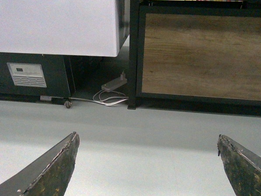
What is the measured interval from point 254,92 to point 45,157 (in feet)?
3.504

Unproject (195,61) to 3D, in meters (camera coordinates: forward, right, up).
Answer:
(0.846, 0.315, 0.177)

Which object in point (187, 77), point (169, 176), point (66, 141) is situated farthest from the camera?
point (187, 77)

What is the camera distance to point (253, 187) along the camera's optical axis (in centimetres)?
7.2

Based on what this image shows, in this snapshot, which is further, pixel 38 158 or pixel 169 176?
pixel 169 176

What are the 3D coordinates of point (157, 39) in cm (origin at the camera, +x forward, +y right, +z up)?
(81.4, 12.6, 27.3)

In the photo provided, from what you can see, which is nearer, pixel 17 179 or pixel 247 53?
pixel 17 179

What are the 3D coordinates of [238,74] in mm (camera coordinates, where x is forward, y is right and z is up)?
(856, 537, 114)

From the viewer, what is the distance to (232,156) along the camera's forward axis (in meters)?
0.085

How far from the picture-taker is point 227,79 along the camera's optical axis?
2.868 ft

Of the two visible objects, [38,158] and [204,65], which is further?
[204,65]

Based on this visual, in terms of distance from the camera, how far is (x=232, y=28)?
756mm

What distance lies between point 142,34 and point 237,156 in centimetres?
79.3

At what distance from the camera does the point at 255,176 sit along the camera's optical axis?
0.071 meters

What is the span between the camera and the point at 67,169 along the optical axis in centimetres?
8.5

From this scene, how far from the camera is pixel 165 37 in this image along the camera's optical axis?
80.6 centimetres

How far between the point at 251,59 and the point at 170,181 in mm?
672

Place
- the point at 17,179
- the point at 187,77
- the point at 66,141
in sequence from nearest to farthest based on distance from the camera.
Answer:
the point at 17,179 → the point at 66,141 → the point at 187,77

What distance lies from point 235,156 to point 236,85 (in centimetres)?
94.7

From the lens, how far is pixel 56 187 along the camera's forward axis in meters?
0.076

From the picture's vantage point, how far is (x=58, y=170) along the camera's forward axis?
0.077 metres

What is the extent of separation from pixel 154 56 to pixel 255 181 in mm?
823
